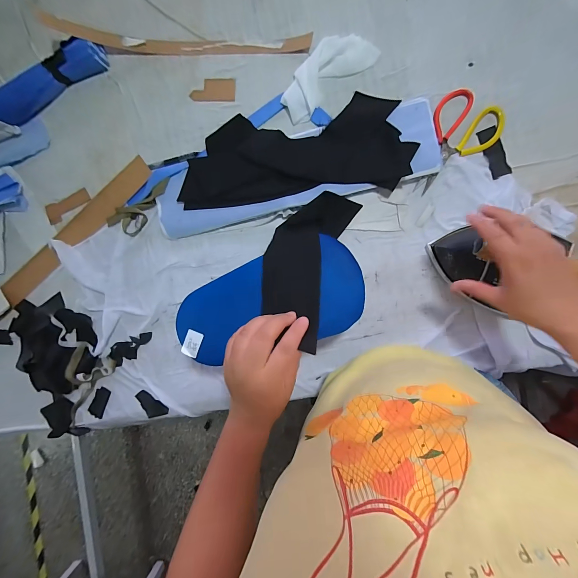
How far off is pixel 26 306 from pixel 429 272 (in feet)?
2.597

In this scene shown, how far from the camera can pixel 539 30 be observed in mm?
444

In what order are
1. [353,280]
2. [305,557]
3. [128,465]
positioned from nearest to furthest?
[305,557] < [353,280] < [128,465]

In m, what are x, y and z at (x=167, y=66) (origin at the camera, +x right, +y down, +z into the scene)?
(-0.230, -0.419, 0.517)

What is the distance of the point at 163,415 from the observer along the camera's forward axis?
0.538 metres

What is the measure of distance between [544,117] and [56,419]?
1037 mm

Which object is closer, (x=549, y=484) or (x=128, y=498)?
(x=549, y=484)

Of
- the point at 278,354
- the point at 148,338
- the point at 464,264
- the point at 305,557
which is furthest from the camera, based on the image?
the point at 148,338

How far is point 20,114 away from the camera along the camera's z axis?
541 mm

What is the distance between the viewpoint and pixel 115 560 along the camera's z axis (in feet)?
4.804

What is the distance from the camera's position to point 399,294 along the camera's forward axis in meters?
0.484

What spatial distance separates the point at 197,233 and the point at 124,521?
72.52 inches

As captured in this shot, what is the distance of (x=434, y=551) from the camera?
16.3 centimetres

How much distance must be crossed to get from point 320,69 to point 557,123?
39.3 centimetres

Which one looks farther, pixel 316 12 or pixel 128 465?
pixel 128 465

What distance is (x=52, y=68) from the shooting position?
0.511 meters

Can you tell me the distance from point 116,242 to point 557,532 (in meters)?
0.657

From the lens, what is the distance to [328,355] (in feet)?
1.637

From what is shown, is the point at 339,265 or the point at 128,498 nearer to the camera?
the point at 339,265

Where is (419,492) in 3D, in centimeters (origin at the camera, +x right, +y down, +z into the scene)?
(9.0, 14.1, 19.0)

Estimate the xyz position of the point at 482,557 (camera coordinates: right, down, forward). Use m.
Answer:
(0.107, 0.149, 0.152)

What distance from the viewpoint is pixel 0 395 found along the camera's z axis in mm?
650

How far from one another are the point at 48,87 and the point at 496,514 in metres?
0.862
